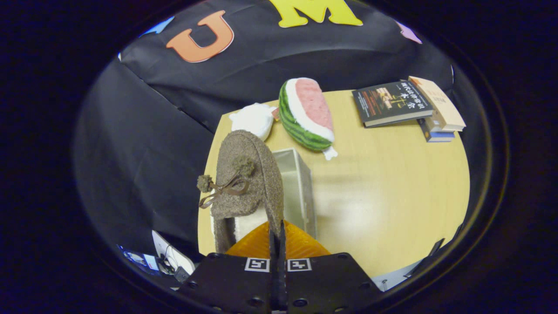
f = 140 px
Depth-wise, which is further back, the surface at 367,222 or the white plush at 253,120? white plush at 253,120
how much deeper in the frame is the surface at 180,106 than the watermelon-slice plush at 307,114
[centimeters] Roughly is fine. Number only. 31
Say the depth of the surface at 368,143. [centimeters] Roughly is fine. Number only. 38
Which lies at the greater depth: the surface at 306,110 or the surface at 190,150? surface at 190,150
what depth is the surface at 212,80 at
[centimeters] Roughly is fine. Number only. 54
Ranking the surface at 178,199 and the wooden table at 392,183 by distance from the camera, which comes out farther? surface at 178,199
